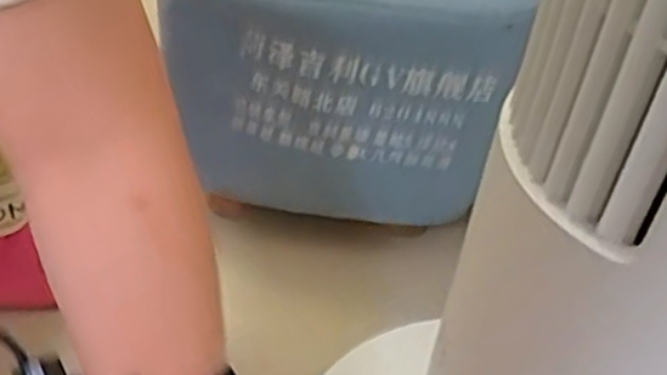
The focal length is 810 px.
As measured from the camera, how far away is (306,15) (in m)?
0.531

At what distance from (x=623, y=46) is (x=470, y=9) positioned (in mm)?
308

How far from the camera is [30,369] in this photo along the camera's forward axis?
0.363m

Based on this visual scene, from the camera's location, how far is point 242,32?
1.788 feet

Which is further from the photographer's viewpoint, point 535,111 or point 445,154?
point 445,154

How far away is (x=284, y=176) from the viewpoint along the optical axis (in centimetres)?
60.2

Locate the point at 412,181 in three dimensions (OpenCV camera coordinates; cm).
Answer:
(5.6, -0.4, 60.3)

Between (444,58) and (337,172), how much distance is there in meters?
0.116

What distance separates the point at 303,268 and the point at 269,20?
0.212 m

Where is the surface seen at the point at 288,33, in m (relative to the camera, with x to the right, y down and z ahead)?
(-0.031, -0.102, 0.535)

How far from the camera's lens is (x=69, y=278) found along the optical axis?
1.059 ft

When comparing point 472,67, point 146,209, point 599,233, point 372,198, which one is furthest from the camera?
point 372,198

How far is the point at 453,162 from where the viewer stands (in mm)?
591

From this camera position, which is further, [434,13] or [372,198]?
[372,198]

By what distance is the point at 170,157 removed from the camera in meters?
0.328

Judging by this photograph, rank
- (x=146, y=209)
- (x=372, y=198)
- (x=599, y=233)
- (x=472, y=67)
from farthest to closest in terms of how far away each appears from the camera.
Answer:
(x=372, y=198) → (x=472, y=67) → (x=146, y=209) → (x=599, y=233)

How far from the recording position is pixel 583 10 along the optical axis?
25.7cm

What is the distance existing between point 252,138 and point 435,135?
131 mm

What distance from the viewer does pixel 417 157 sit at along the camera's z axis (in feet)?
1.931

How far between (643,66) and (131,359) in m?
0.220

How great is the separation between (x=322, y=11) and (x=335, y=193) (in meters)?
0.141

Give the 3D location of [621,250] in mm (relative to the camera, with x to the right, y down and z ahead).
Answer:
(91, 20, 270)
